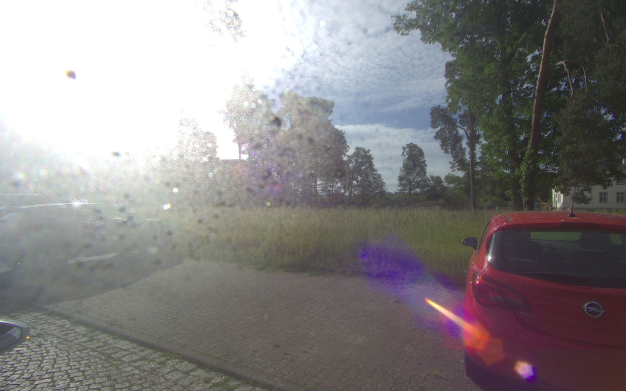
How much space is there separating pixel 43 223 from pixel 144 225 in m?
2.41

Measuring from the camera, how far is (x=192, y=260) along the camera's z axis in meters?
8.87

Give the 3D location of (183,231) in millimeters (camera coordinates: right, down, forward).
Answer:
(-4597, 1011, 11329)

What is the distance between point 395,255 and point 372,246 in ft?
3.50

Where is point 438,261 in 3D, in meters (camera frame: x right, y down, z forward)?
(2.65, 1.23, 6.80)

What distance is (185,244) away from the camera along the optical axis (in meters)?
10.3

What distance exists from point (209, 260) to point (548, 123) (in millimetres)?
27344

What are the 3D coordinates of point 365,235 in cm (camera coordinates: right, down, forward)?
(133, 81, 806)

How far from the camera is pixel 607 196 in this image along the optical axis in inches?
2850

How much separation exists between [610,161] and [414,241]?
19128mm

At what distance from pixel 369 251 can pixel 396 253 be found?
72 cm

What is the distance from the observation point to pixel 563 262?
4068 millimetres

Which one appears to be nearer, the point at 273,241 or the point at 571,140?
the point at 273,241

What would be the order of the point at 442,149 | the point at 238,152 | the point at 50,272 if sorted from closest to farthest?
1. the point at 50,272
2. the point at 442,149
3. the point at 238,152

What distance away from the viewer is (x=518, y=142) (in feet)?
83.5

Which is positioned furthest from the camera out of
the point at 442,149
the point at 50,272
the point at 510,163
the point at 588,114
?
the point at 442,149

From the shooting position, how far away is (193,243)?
33.3 feet

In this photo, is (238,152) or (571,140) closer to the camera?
(571,140)

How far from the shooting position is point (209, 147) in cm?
6863

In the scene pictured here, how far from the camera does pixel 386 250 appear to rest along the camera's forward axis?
25.5 feet

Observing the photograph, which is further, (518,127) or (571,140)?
(518,127)

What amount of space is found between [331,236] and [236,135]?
47223mm

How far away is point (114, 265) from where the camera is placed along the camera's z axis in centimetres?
825
